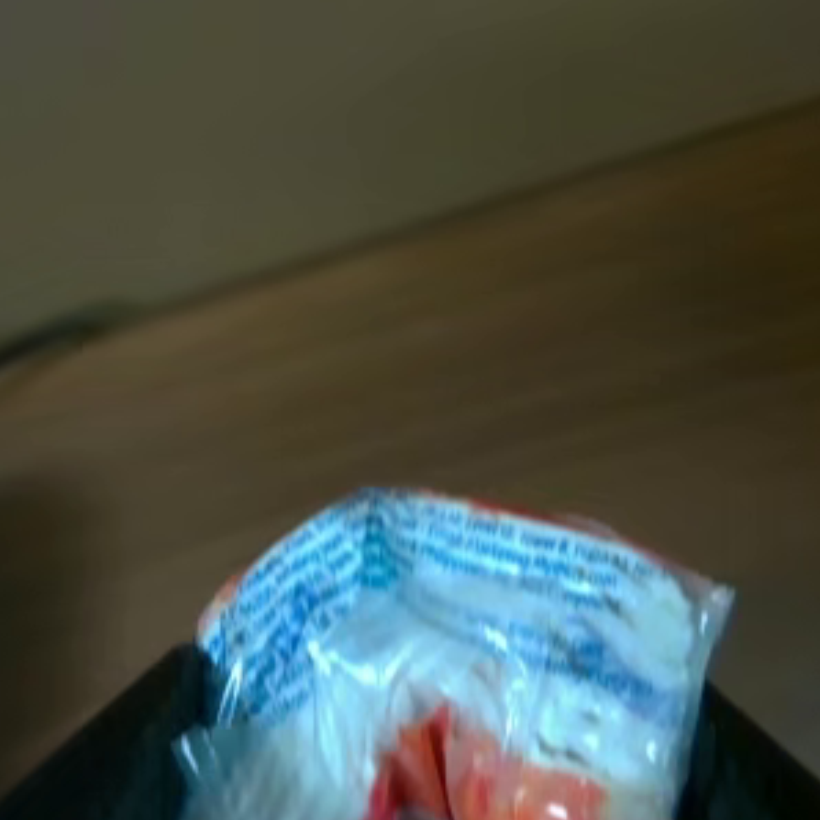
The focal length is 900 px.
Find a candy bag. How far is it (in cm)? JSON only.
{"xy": [438, 678], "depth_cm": 8.2}
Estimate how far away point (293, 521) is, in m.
0.325
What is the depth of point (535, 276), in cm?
38.9
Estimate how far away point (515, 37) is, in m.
0.330
